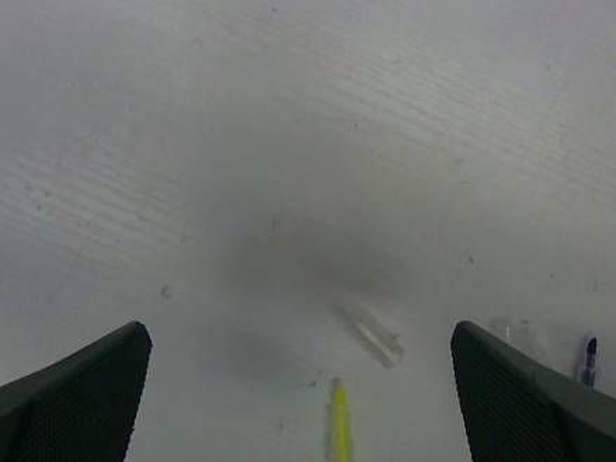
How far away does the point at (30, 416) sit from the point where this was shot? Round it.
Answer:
4 inches.
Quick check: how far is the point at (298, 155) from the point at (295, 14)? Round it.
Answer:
2 inches.
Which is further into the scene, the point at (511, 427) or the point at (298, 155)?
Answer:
The point at (298, 155).
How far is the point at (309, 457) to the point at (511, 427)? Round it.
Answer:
5 inches.
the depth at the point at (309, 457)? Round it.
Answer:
8 inches.
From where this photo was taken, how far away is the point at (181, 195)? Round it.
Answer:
8 inches.
